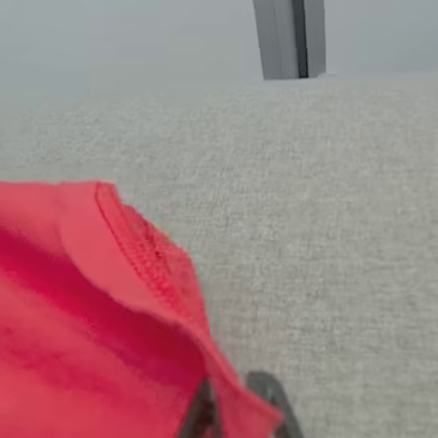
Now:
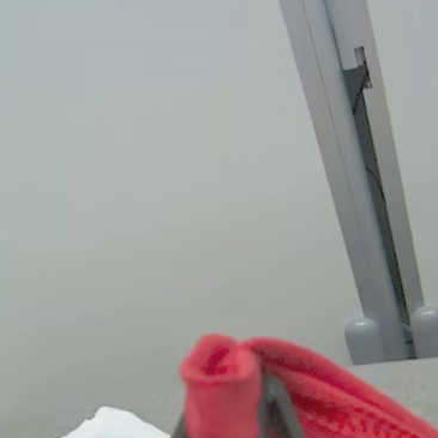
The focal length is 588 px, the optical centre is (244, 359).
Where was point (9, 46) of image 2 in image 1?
out of view
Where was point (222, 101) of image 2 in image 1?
out of view
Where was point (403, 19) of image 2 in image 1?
out of view
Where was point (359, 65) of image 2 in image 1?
out of view
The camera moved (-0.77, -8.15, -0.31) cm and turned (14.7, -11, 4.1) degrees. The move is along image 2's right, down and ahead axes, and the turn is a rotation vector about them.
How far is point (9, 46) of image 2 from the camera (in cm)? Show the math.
Match in image 1: out of view, so can't triangulate
Depth by eye: about 56.2 cm
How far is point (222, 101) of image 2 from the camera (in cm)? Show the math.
Match in image 1: out of view, so can't triangulate
Depth by eye: about 53.9 cm
